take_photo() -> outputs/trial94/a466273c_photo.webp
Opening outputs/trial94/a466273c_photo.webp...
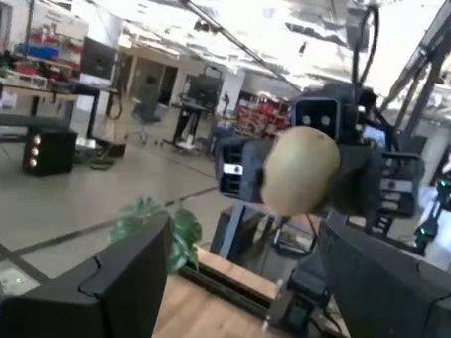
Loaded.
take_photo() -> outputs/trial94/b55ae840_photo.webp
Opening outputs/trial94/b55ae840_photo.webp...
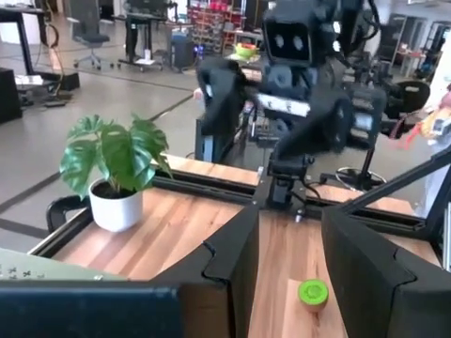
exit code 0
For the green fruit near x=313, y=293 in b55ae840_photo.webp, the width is 4.7 cm.
